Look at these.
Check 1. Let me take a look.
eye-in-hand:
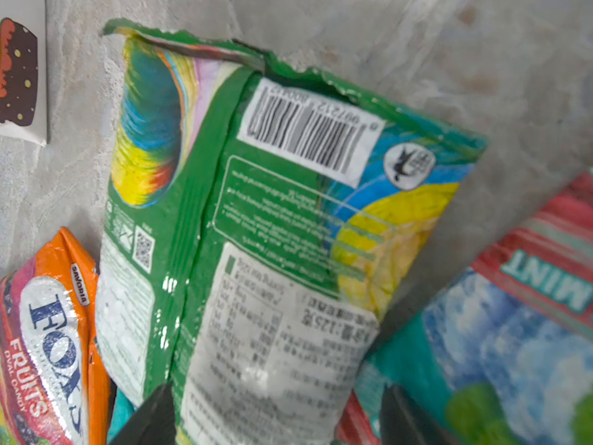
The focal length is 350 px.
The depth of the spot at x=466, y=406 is 3.3 inches.
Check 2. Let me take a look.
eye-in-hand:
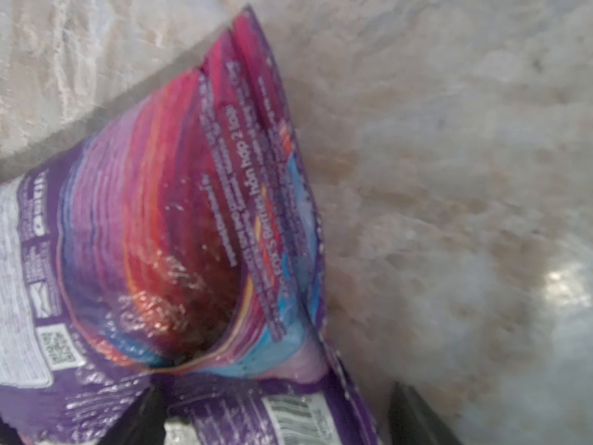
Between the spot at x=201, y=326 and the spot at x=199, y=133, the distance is 1.6 inches.
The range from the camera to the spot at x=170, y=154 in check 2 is 2.8 inches.
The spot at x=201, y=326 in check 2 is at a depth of 3.2 inches.
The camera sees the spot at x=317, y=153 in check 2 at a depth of 3.5 inches.
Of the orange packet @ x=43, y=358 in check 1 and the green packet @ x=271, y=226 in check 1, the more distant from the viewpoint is the orange packet.
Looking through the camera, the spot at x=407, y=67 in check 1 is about 4.1 inches away.
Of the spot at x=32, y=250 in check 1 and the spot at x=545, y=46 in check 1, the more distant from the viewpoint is the spot at x=32, y=250 in check 1.
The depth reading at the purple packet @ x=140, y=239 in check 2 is 3.0 inches.
